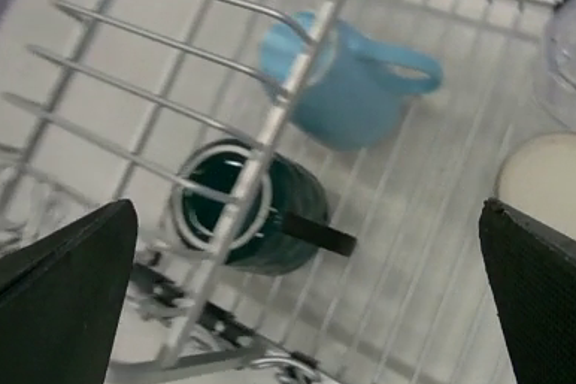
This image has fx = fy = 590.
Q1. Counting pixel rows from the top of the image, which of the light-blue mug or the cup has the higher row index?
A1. The cup.

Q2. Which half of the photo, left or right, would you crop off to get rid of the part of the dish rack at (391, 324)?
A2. Right.

